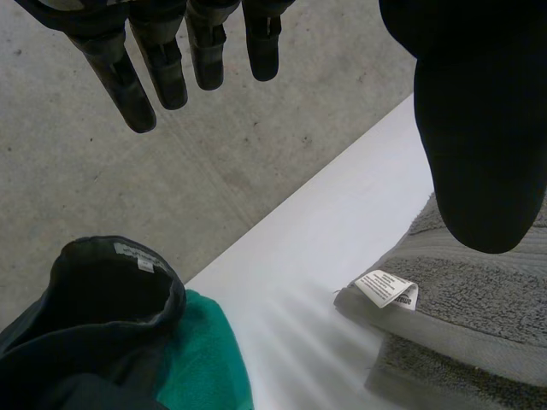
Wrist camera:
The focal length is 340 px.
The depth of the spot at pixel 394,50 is 31.9 inches.
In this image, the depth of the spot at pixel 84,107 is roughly 23.1 inches.
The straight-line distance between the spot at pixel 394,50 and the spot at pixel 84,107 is 27.4 inches.
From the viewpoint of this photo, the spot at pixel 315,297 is 13.5 inches away.
